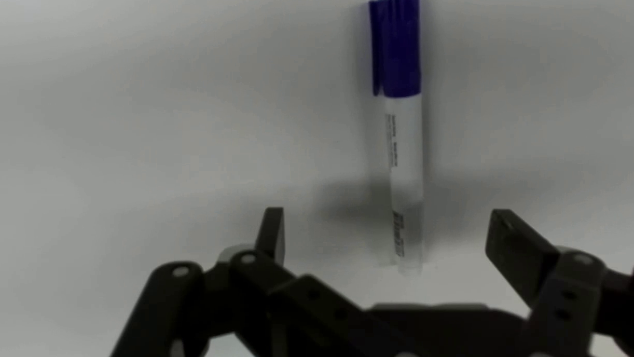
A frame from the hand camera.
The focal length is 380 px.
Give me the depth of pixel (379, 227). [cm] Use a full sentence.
The estimated depth of pixel (379, 227) from the camera is 19.7 cm.
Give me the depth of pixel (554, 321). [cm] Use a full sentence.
The estimated depth of pixel (554, 321) from the camera is 8.2 cm.
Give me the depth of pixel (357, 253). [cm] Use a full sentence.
The estimated depth of pixel (357, 253) from the camera is 20.4 cm.
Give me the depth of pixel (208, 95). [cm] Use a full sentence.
The estimated depth of pixel (208, 95) from the camera is 16.6 cm.
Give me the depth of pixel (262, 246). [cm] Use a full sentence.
The estimated depth of pixel (262, 246) from the camera is 12.6 cm.
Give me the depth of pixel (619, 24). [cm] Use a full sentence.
The estimated depth of pixel (619, 24) from the camera is 15.5 cm.
